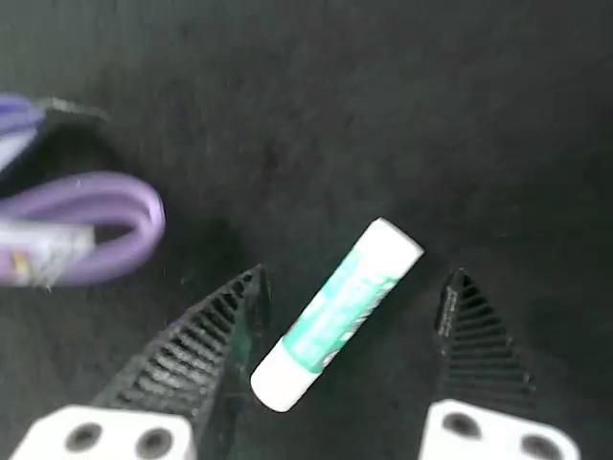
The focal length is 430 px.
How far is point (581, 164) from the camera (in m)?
0.144
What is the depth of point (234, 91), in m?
0.199
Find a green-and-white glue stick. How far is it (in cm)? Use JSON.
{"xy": [334, 311], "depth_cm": 15.8}
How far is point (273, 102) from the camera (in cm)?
19.1
